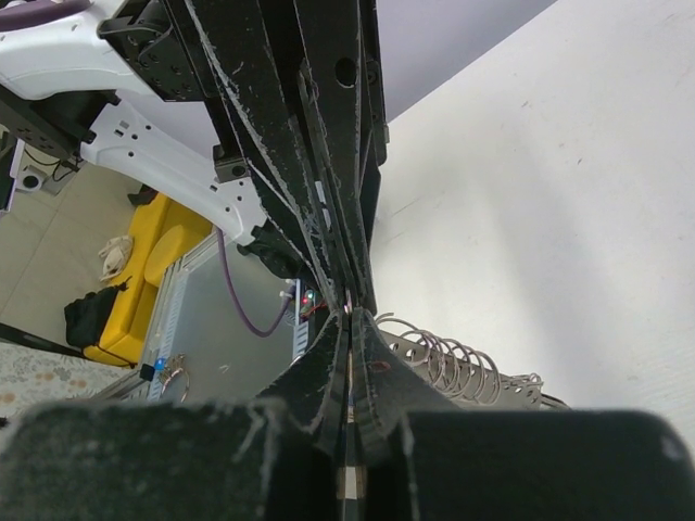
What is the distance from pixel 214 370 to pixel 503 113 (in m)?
0.56

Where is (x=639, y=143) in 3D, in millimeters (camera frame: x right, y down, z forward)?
(273, -109, 431)

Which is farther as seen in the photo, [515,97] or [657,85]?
[515,97]

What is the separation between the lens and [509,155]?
0.54 m

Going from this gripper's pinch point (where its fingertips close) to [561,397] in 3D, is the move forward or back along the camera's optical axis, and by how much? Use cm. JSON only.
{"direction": "forward", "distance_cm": 21.5}

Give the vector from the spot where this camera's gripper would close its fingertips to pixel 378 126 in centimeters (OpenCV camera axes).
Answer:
(1.2, -7.7, 5.4)

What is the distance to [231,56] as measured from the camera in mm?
151

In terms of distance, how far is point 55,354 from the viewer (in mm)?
2356

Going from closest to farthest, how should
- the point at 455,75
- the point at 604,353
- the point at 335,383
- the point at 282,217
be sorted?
the point at 335,383
the point at 282,217
the point at 604,353
the point at 455,75

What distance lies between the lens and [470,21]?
680 millimetres

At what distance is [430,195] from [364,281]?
456mm

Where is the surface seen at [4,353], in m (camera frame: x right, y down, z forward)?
(-1.619, 0.439, 2.218)

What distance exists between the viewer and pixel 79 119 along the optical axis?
0.45 m

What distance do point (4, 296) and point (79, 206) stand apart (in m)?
0.71

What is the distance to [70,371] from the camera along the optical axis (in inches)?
92.88

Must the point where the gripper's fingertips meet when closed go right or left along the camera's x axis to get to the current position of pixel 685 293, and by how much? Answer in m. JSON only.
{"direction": "right", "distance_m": 0.251}

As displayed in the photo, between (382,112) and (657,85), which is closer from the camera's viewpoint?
(382,112)

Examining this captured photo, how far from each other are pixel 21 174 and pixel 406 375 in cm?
96.9

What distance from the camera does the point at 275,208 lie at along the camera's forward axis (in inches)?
7.97

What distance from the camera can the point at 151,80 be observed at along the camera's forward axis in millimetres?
299

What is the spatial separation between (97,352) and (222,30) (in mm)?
2678

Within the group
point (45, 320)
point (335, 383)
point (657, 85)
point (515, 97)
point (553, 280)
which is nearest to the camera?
point (335, 383)

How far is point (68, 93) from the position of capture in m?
0.44

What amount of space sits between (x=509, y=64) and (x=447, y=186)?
0.20 meters

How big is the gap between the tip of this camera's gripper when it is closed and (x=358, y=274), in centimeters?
1.8

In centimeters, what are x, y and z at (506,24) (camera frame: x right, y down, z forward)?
(23.2, -34.4, 67.7)

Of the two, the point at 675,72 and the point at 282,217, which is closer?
the point at 282,217
